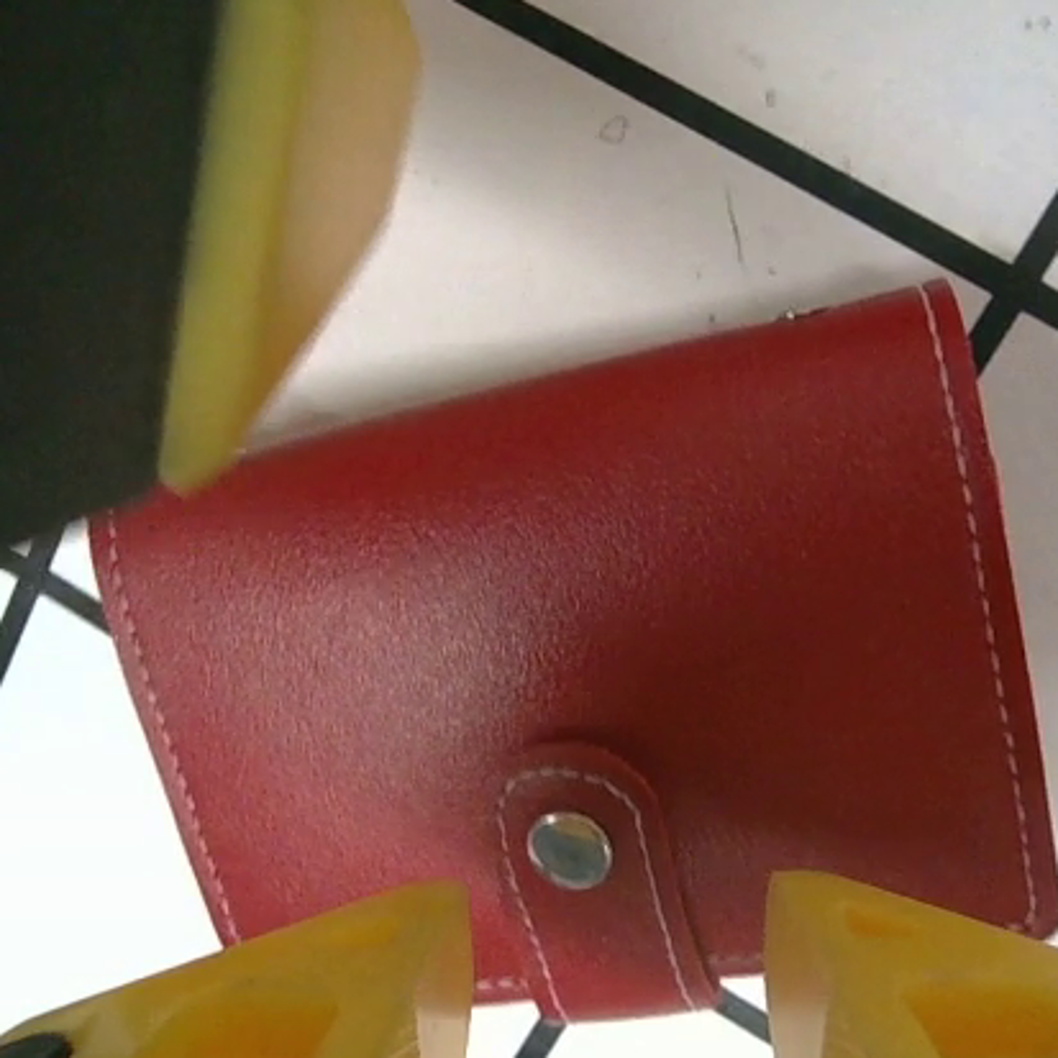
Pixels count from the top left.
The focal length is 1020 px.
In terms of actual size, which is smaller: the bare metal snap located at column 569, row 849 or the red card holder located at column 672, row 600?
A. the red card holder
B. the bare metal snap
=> B
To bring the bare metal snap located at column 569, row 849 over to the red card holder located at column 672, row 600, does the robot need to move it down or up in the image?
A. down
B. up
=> B
